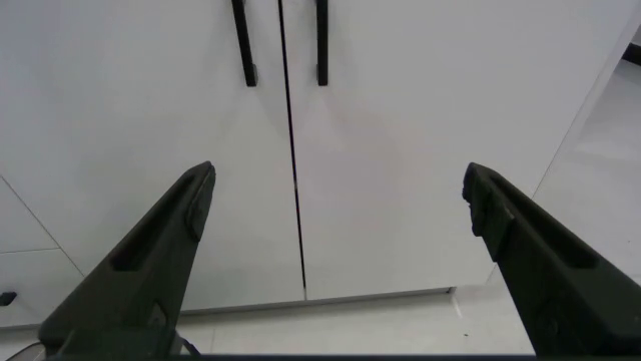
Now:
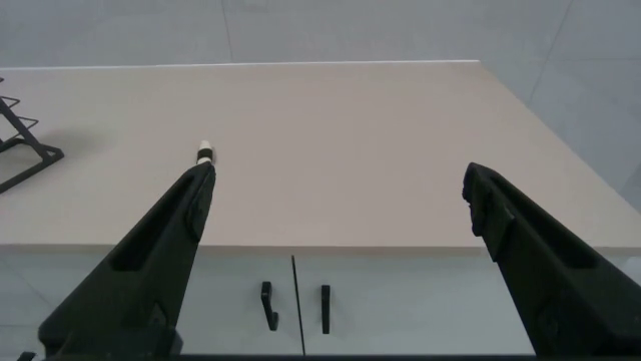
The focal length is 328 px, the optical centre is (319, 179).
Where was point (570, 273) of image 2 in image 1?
on the gripper
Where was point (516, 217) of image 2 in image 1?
on the gripper
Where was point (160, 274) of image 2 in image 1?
on the gripper
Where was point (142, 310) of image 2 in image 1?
on the gripper
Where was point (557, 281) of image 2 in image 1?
on the gripper
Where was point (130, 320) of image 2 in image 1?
on the gripper
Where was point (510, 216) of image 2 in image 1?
on the gripper
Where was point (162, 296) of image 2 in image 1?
on the gripper
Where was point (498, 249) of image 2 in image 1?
on the gripper
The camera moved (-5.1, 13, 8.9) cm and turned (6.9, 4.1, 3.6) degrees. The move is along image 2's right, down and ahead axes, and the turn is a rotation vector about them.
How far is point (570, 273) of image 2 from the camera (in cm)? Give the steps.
Same point in image 1: it moves with the camera, so can't triangulate
Estimated depth ≈ 7.2 cm
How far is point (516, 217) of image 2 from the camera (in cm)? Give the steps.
Same point in image 1: it moves with the camera, so can't triangulate
Estimated depth ≈ 9.2 cm
